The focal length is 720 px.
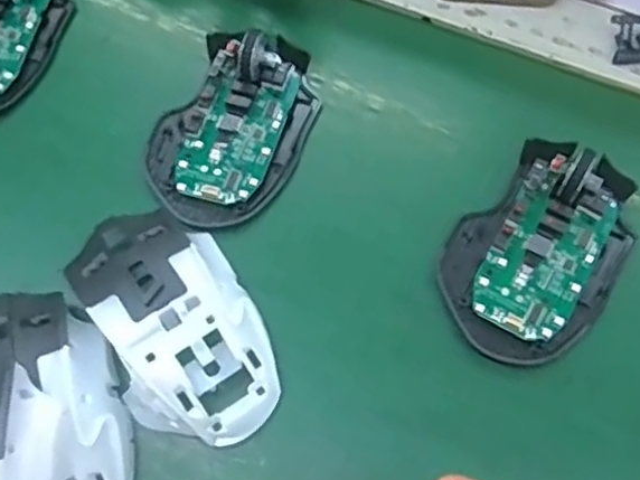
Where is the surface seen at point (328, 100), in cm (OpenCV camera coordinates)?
(0.5, -7.5, 38.7)

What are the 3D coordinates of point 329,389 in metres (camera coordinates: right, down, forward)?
(0.004, 0.067, 0.320)

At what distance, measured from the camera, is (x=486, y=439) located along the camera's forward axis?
1.008 ft

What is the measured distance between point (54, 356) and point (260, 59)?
18.2cm

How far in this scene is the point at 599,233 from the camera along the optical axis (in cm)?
34.2

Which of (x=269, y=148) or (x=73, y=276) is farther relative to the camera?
(x=269, y=148)

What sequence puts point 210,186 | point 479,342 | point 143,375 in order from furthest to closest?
point 210,186 → point 479,342 → point 143,375

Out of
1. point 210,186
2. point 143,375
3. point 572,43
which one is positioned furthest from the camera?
point 572,43

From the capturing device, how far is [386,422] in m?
0.314

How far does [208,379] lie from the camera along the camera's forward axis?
30.7cm

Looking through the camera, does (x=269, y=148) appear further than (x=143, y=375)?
Yes

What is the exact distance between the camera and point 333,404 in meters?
0.317

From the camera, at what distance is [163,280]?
30.3 centimetres

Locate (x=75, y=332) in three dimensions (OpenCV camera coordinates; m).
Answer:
(-0.106, 0.040, 0.313)

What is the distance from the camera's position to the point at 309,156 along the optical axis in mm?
372

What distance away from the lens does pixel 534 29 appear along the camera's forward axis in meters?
0.408

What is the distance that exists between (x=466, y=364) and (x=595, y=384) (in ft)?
0.186

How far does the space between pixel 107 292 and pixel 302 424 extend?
0.330 ft

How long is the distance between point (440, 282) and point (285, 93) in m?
0.133

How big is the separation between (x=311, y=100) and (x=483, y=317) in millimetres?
149

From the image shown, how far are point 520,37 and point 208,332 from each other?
0.804 feet

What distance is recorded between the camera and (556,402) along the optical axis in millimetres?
312

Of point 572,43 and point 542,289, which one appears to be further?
point 572,43
